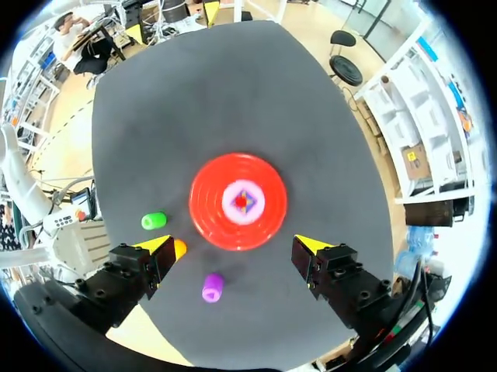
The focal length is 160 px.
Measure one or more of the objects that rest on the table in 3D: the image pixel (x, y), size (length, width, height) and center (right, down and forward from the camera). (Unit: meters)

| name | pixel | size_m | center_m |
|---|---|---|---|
| purple cylinder | [213, 286] | [0.036, 0.031, 0.054] | [-0.059, 0.182, 0.249] |
| green cylinder | [156, 220] | [0.029, 0.028, 0.054] | [-0.163, 0.062, 0.254] |

